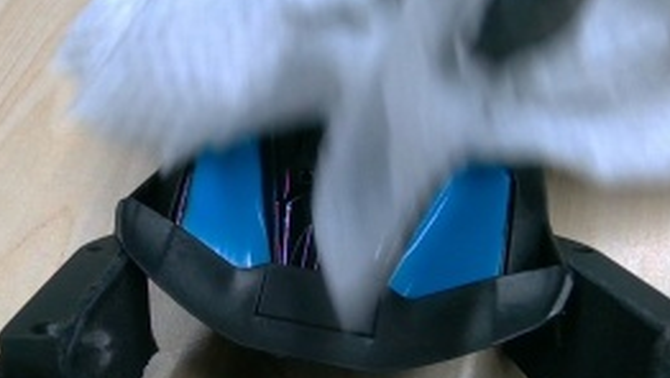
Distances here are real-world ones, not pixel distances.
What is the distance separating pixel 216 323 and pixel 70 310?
0.018 m

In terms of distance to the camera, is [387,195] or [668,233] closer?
[387,195]

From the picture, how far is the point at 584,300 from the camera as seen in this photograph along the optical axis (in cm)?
7.7

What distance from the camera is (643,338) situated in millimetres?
68

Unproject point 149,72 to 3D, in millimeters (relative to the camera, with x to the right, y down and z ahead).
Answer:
(-28, -18, 84)

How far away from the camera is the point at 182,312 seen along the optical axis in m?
0.113

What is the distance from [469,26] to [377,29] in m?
0.013

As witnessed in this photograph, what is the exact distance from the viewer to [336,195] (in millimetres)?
71

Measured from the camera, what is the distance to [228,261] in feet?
0.241

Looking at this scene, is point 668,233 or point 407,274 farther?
point 668,233

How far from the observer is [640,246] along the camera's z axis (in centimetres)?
11.7

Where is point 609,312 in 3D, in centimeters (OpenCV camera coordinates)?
(3.5, 1.6, 7.3)

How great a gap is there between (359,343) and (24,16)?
0.152 metres

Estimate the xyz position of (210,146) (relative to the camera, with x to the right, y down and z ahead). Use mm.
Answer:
(-18, -6, 80)

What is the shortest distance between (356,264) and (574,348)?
34 mm

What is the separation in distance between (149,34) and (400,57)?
0.135ft

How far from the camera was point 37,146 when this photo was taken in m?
0.138

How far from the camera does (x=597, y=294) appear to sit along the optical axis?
0.075 meters

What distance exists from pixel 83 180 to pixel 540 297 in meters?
0.107

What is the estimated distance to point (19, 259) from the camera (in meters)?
0.122

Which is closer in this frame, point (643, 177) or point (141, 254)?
point (141, 254)
